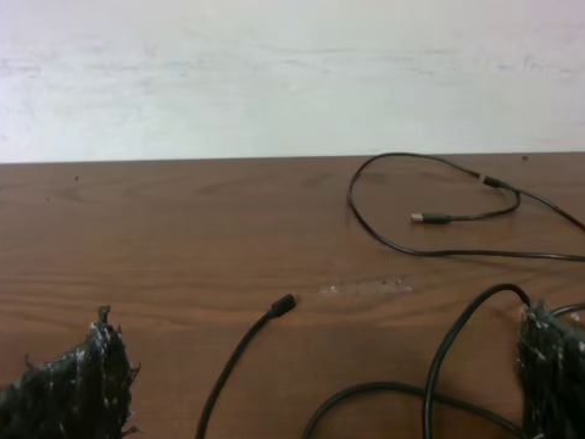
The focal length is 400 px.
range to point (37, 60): 556 mm
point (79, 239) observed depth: 440 mm
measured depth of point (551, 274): 356 mm
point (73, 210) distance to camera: 496 mm
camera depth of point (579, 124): 572 mm
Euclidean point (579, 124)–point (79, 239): 698 mm
